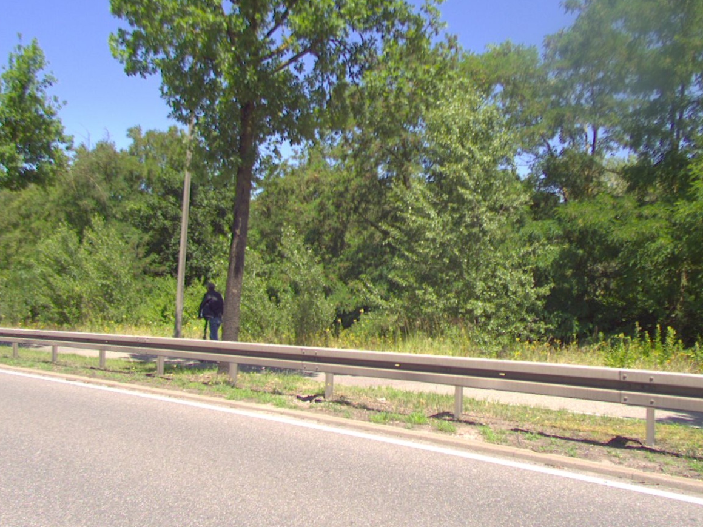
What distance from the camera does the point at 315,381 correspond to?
1028 centimetres

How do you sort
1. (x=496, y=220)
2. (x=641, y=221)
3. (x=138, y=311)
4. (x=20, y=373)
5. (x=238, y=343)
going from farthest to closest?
(x=138, y=311) > (x=641, y=221) > (x=496, y=220) > (x=20, y=373) > (x=238, y=343)

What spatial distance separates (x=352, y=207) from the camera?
2290 centimetres

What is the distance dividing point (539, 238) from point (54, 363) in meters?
13.8

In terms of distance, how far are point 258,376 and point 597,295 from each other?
12998 millimetres

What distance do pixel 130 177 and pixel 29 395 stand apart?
29590mm

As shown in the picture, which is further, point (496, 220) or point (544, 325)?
point (544, 325)

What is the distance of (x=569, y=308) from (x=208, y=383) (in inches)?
517

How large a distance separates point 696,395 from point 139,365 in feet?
36.8

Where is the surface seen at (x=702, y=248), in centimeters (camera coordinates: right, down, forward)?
(864, -34, 1507)

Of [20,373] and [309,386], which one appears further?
[20,373]

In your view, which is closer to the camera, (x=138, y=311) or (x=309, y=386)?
(x=309, y=386)

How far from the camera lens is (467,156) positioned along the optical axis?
15511 mm

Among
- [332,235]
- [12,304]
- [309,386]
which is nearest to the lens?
[309,386]

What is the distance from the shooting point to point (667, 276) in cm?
1696

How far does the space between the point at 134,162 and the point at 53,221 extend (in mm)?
5948

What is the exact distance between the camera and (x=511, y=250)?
16932 mm

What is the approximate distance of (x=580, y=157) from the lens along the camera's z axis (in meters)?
21.1

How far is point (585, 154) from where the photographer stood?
2118 centimetres

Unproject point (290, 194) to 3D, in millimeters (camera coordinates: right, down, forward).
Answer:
(-2778, -3024, 27364)

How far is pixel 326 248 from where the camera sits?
32151 millimetres

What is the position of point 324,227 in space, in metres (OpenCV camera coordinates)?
(-1.28, -1.63, 28.81)

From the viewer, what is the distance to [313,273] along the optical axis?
1787 cm
